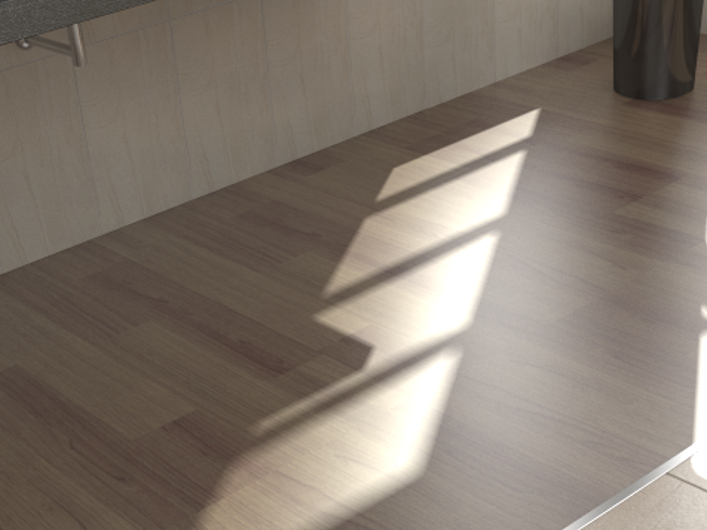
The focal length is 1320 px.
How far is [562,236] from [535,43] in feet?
4.43

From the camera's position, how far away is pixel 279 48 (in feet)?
12.2

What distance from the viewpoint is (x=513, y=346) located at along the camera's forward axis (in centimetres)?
279

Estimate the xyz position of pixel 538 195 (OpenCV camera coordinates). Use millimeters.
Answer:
(475, -177, 3504)

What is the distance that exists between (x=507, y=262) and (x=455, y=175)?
567 mm

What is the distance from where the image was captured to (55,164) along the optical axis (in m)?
3.31

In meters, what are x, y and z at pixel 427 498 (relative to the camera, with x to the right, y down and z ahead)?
(0.13, 0.41, 2.32)

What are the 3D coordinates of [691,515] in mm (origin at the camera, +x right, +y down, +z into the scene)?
(561, 420, 2233)

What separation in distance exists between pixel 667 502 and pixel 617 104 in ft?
6.66

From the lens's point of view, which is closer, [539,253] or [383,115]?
[539,253]

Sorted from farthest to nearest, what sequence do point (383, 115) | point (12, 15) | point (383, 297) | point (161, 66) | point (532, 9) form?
1. point (532, 9)
2. point (383, 115)
3. point (161, 66)
4. point (383, 297)
5. point (12, 15)

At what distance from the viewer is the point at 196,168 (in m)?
3.62

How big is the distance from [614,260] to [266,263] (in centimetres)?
82

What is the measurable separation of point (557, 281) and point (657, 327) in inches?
11.7

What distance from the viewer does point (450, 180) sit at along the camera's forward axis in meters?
3.64

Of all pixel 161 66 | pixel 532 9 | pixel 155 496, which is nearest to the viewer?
pixel 155 496

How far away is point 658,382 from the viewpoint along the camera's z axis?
2.63 meters

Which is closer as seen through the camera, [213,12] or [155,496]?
[155,496]

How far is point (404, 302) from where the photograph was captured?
3.00 meters

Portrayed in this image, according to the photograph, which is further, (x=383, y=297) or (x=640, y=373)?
(x=383, y=297)

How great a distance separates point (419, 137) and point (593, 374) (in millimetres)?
1449

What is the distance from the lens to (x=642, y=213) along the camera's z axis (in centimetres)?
336

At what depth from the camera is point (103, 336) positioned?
2.95 metres
